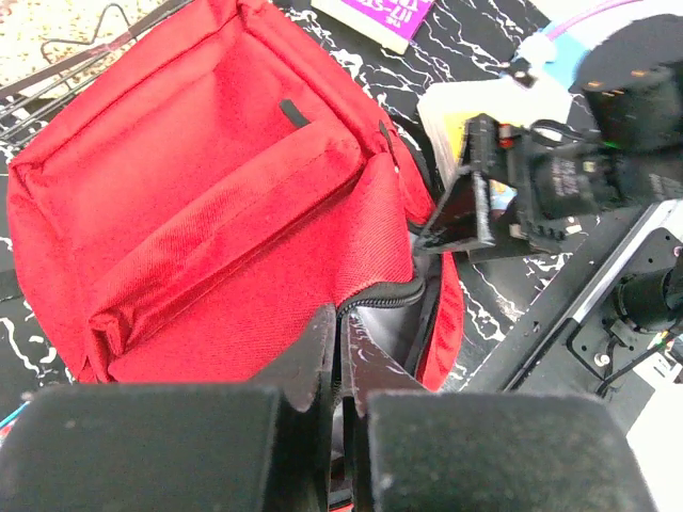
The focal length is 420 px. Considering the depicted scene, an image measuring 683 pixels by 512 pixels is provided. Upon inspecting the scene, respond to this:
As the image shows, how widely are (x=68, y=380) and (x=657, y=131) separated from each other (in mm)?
493

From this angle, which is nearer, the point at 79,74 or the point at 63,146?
the point at 63,146

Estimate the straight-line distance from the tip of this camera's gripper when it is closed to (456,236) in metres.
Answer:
0.214

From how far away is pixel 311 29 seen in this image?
1.628 ft

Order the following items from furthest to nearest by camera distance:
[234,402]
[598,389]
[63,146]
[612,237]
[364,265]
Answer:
1. [612,237]
2. [598,389]
3. [63,146]
4. [364,265]
5. [234,402]

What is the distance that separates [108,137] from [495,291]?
38.5 centimetres

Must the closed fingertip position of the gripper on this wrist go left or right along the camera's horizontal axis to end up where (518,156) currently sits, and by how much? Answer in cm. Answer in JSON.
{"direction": "right", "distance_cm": 13.9}

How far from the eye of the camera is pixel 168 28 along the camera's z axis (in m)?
0.251

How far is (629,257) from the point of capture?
1.587ft

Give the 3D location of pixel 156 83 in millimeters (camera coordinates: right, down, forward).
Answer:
(-112, -106, 248)

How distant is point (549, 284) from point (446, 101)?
235 mm

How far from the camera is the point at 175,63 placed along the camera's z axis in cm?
25.4

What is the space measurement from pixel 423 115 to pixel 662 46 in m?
0.278

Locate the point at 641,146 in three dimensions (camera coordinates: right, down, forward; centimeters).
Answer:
(18.2, -6.9, 25.0)

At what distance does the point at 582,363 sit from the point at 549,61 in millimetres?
364

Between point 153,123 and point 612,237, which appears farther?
point 612,237

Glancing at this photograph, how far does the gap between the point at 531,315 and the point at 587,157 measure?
22.3 cm

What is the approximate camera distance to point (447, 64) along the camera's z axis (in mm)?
512

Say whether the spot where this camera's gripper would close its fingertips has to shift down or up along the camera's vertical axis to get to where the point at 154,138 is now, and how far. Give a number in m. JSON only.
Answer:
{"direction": "up", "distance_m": 0.092}

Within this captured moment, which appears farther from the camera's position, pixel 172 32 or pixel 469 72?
pixel 469 72

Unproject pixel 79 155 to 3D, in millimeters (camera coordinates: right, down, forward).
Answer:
(-150, -60, 234)

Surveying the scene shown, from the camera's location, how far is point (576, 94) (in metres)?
0.529

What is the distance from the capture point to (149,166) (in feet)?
0.797

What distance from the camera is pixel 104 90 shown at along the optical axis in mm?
237

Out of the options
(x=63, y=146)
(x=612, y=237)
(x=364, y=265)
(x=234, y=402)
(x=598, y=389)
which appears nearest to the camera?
(x=234, y=402)

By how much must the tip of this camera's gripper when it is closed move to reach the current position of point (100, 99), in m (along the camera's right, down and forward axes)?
(-0.137, -0.111, 0.087)

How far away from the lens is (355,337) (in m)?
0.109
